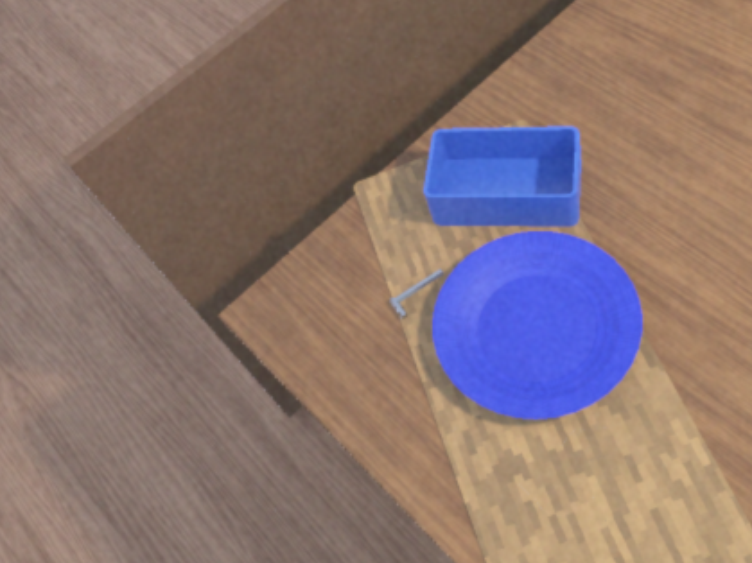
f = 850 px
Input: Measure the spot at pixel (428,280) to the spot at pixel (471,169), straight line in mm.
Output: 171 millimeters
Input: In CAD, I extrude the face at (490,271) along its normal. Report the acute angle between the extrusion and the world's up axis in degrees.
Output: 22 deg
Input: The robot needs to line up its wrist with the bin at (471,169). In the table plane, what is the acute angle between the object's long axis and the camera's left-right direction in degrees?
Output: 9 deg
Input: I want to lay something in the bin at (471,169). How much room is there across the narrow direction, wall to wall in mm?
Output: 97 millimeters
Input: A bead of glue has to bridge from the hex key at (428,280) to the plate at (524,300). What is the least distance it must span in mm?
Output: 24 millimeters
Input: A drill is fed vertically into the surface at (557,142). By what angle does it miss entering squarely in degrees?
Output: 90 deg
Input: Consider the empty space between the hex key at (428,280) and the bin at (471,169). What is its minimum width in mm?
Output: 65 millimeters
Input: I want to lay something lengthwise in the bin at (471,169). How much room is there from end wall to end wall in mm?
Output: 173 millimeters
